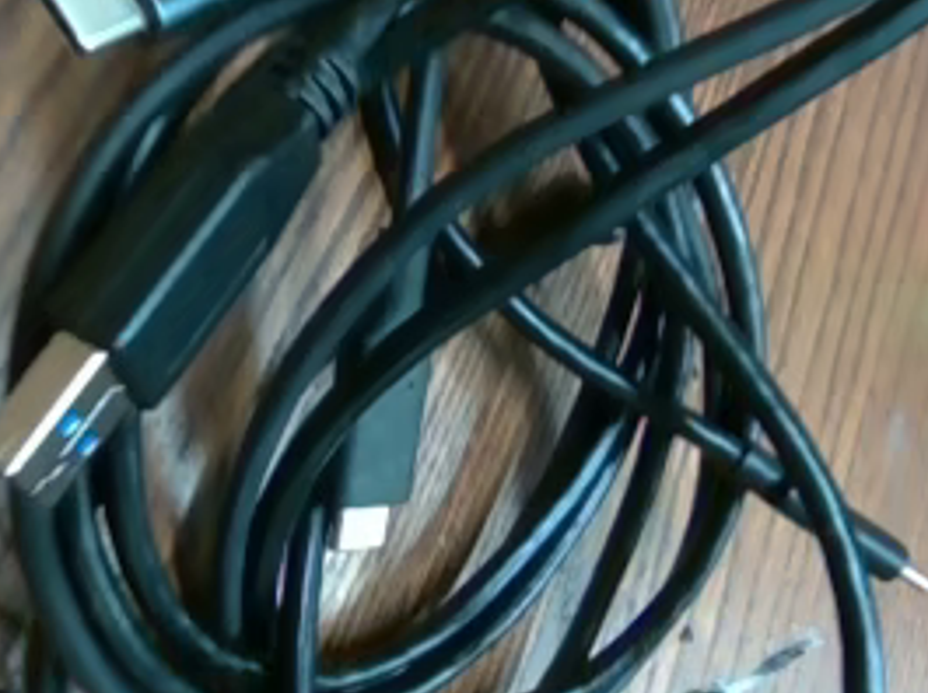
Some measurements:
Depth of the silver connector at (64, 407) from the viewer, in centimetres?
11.0 cm.
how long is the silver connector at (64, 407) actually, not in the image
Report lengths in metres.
0.015 m.
